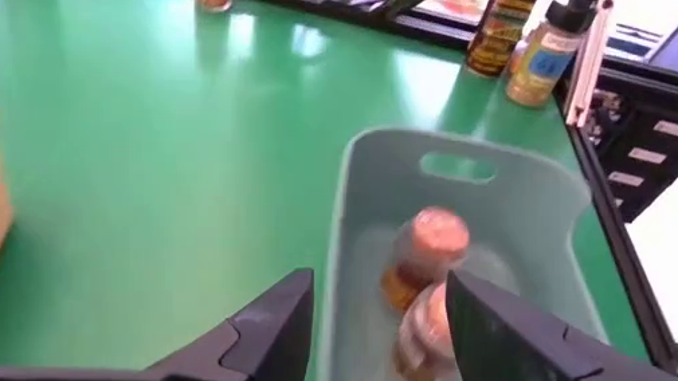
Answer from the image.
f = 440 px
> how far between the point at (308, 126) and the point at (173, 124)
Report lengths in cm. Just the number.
11.0
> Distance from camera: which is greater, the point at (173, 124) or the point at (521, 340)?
point at (173, 124)
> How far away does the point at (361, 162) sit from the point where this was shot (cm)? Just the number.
25.5
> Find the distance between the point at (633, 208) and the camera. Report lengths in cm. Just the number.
63.6
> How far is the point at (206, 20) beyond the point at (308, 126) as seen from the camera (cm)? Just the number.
10.7
